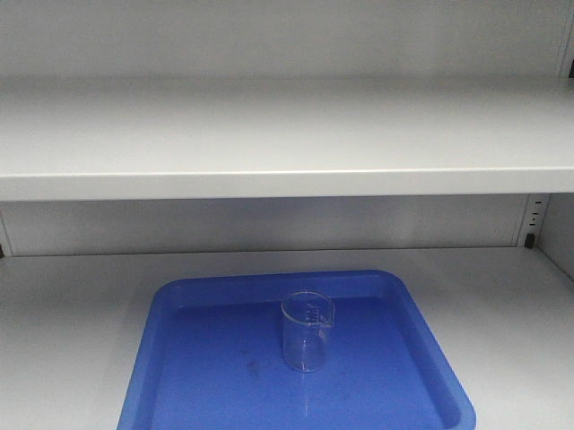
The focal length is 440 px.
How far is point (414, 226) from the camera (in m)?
0.73
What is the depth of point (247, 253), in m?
0.73
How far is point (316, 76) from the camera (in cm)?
62.4
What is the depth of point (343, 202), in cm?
71.3
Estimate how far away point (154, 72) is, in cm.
61.3
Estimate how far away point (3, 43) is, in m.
0.58
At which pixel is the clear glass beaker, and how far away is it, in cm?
(305, 341), 52.6 cm
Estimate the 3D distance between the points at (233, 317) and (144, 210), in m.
0.24
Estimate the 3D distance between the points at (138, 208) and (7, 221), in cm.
20.1
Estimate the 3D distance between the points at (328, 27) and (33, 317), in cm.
55.2
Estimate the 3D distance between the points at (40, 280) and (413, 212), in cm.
58.6
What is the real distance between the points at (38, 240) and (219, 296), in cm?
33.8
